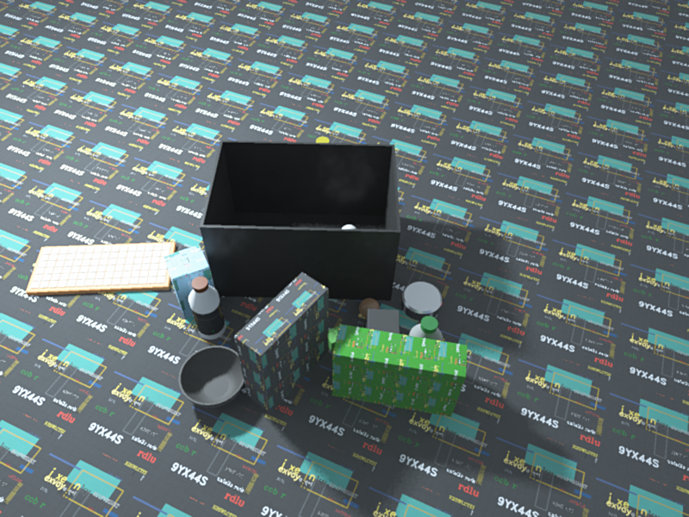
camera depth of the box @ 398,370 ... 0.997 m.
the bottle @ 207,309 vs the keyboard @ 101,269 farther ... The keyboard.
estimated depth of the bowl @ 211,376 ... 1.131 m.
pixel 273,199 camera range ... 1.388 m.
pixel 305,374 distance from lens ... 1.134 m.
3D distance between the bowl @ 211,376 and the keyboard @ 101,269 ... 0.378 m.
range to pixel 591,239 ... 1.393 m.
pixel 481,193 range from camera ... 1.490 m.
